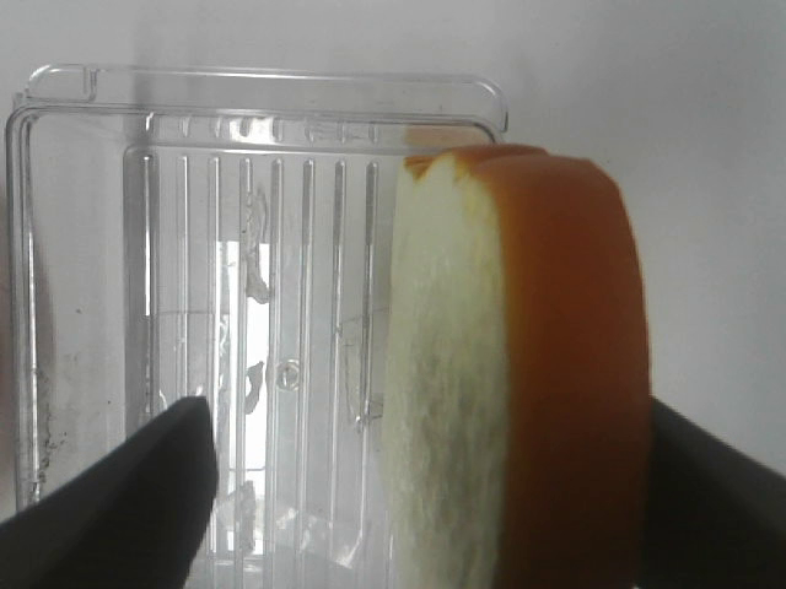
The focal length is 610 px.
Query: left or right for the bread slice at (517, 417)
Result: Easy: right.
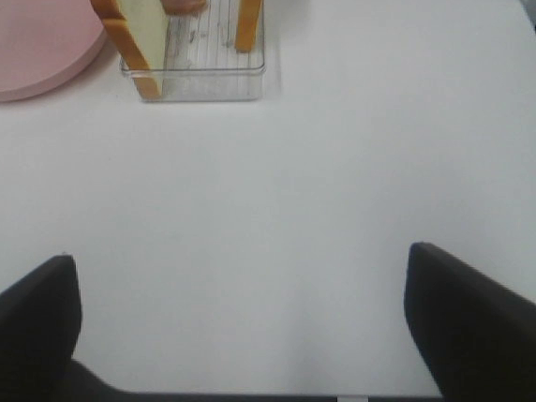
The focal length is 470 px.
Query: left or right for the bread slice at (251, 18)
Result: Easy: right.
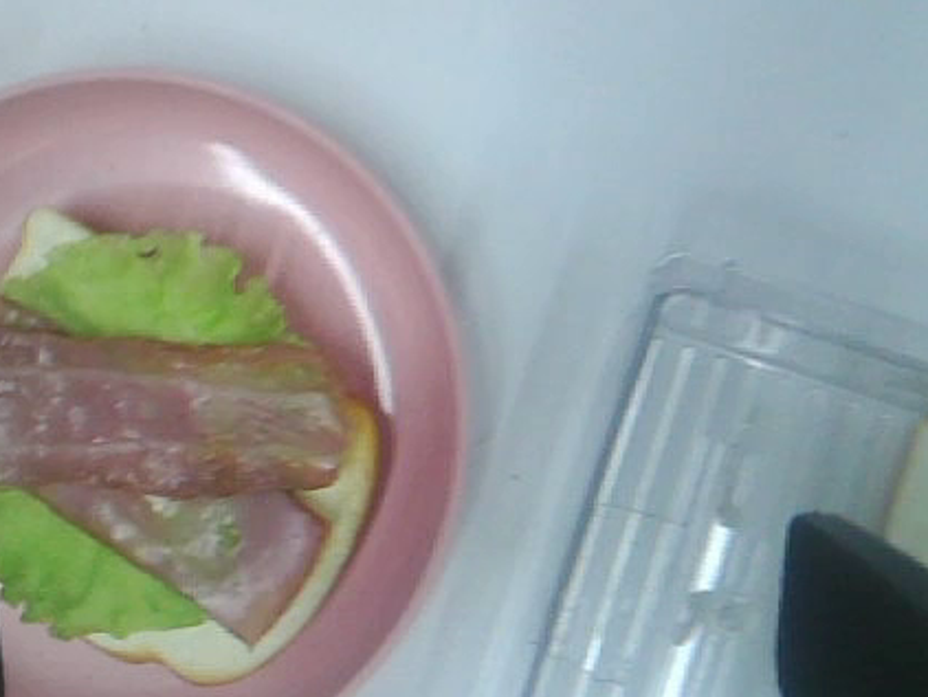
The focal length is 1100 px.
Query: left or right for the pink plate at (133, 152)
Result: Easy: left.
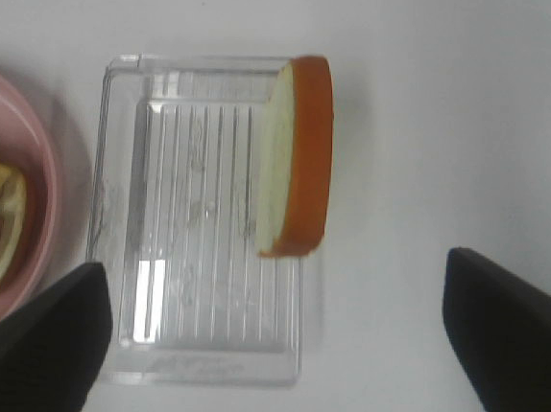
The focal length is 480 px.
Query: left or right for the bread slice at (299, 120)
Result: Easy: right.
